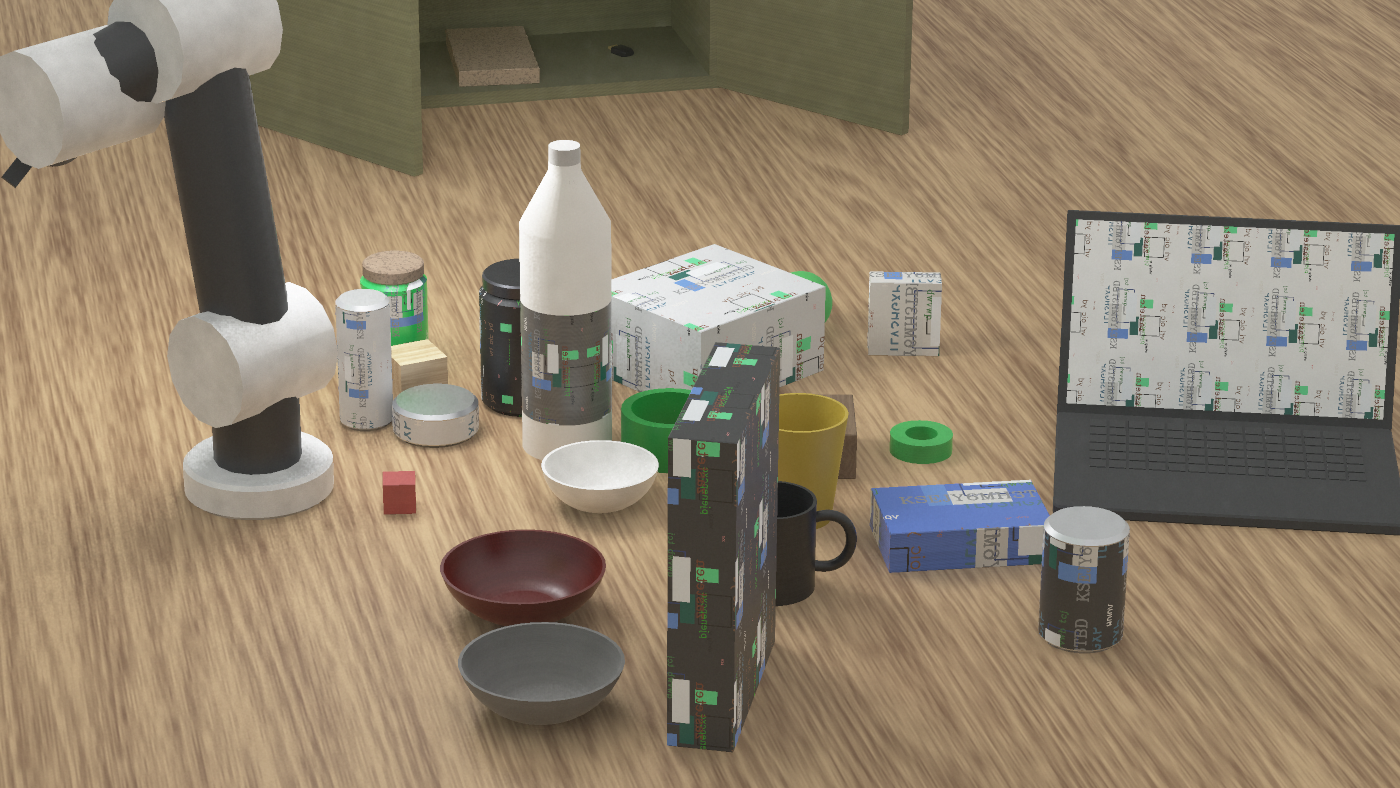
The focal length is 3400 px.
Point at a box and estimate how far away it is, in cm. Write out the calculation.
Pixel: (904, 313)
Edges: (904, 272), (904, 355)
Apparent span = 355 - 272 = 83 px
Real span ≈ 8.9 cm
Depth = focal length * real span / apparent span = 3400 * 8.9 / 83 = 364.6 cm
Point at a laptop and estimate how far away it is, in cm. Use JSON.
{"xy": [1229, 371], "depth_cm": 336.9}
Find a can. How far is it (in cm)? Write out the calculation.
Pixel: (364, 359)
Edges: (361, 289), (367, 430)
Apparent span = sqrt((367 - 361)^2 + (430 - 289)^2) = 141 px
Real span ≈ 14.1 cm
Depth = focal length * real span / apparent span = 3400 * 14.1 / 141 = 340.0 cm
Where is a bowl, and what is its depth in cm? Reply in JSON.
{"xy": [600, 474], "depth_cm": 325.1}
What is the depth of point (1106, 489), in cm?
322.6
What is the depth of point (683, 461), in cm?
269.1
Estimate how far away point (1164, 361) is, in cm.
337.4
